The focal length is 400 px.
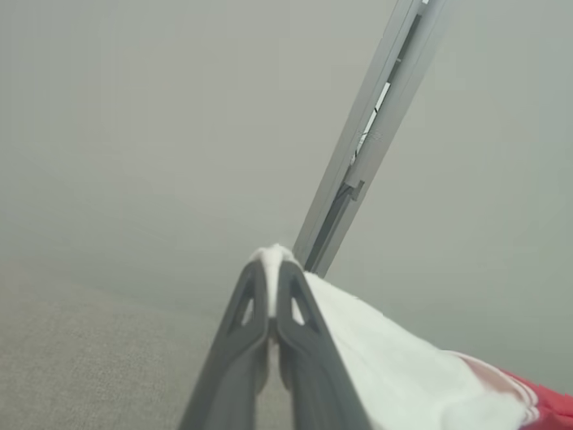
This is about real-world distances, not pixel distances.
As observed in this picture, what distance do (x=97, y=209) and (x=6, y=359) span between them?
0.384m

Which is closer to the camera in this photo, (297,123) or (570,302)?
(297,123)

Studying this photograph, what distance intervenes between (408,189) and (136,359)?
479 millimetres

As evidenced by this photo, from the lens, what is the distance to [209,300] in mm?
668

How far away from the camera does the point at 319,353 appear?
73mm

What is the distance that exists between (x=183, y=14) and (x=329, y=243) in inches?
15.36

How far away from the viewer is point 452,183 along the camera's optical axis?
630 mm

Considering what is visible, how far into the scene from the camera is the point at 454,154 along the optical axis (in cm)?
61.6

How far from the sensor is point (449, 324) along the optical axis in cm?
71.3

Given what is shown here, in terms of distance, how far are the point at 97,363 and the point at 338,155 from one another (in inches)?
17.20

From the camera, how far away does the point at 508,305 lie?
2.307 ft

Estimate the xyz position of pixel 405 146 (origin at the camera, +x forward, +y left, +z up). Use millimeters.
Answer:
(610, -179, 102)

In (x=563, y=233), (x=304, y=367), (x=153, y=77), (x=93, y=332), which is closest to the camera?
(x=304, y=367)

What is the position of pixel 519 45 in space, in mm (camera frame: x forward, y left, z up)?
(569, -325, 235)

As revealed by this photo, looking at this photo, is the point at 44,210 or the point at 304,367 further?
the point at 44,210

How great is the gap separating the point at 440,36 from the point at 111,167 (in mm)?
498

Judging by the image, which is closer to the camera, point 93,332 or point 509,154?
point 93,332

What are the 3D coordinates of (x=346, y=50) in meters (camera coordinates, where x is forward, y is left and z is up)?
(0.554, -0.081, 0.221)

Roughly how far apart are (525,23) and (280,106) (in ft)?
1.156

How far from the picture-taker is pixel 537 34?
1.851 ft

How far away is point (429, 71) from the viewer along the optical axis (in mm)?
577

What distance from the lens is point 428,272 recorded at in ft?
2.230

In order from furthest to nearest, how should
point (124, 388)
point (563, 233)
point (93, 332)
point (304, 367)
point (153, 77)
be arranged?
point (563, 233)
point (153, 77)
point (93, 332)
point (124, 388)
point (304, 367)
